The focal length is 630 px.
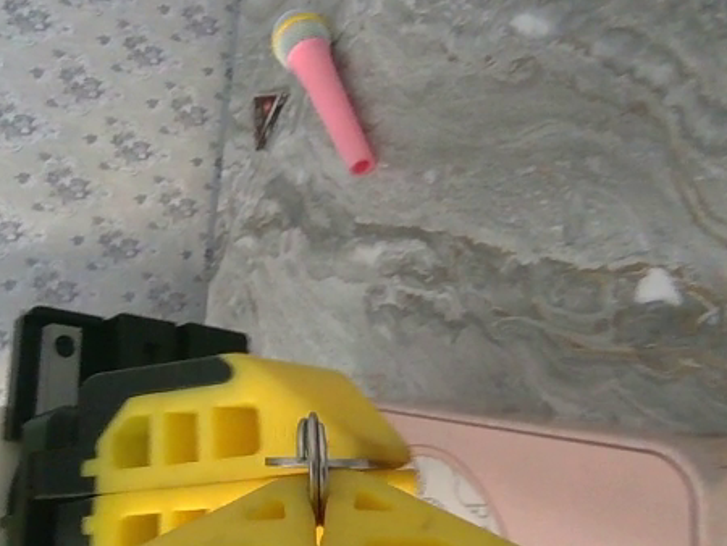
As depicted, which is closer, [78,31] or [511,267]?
[511,267]

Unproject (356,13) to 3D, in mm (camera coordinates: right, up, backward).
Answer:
(-7, 223, -540)

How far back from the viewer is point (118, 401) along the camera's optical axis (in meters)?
0.133

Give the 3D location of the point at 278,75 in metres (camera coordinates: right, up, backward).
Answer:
(-0.088, 0.205, -0.645)

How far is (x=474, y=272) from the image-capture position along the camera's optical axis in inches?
15.85

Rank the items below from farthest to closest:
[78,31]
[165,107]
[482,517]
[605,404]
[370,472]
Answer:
[165,107] > [78,31] > [605,404] > [482,517] > [370,472]

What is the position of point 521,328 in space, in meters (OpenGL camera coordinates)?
(0.089, -0.032, -0.370)

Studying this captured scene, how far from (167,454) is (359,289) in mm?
372

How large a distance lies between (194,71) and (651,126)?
0.595 meters

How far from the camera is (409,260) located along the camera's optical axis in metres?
0.453

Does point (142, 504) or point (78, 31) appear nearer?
point (142, 504)

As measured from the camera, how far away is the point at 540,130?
0.374 m

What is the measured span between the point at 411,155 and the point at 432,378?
0.528 ft

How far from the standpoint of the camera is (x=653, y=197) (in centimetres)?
31.6

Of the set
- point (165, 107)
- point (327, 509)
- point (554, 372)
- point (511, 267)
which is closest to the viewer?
point (327, 509)

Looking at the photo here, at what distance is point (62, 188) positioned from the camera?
0.674 metres

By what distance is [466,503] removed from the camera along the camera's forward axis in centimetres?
27.5

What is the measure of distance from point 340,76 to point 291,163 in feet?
0.322

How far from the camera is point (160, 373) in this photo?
131 mm

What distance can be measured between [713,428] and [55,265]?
2.066 ft

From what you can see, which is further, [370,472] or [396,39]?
[396,39]

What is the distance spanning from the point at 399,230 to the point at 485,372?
0.128 m

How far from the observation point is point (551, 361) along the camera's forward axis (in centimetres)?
35.1
